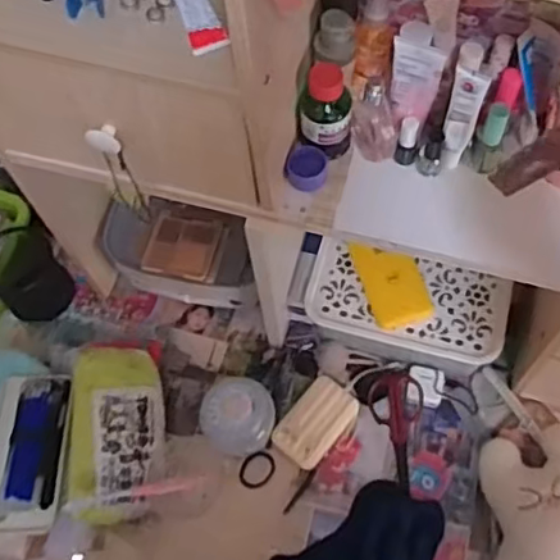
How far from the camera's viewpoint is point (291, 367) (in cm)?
87.6

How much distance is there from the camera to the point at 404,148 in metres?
0.603

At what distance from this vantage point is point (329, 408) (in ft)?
2.742

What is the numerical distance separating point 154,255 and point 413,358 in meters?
0.322

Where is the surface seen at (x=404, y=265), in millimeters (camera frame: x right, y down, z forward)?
(141, -16, 809)

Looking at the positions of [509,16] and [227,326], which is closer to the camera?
[509,16]

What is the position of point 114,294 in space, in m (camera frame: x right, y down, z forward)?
(-0.197, 0.014, 0.916)

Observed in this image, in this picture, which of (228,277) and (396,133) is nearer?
(396,133)

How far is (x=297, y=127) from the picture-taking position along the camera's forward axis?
0.611 meters

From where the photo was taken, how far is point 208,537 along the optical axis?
81.3cm

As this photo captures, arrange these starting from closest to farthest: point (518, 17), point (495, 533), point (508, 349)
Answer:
1. point (518, 17)
2. point (495, 533)
3. point (508, 349)

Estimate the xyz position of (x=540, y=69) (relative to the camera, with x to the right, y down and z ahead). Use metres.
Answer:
(0.217, -0.175, 0.571)

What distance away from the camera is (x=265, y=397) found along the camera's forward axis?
816 mm

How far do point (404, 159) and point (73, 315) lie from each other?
486 mm

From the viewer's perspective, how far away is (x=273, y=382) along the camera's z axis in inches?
34.41

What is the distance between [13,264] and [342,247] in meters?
0.400

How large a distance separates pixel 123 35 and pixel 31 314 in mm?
472

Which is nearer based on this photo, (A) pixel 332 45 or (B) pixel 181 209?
(A) pixel 332 45

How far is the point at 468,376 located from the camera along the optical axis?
2.765ft

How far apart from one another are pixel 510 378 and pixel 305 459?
0.253 meters

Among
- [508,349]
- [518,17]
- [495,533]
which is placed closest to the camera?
[518,17]

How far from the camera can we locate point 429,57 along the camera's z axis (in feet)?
1.798

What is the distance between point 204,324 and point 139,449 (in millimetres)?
175
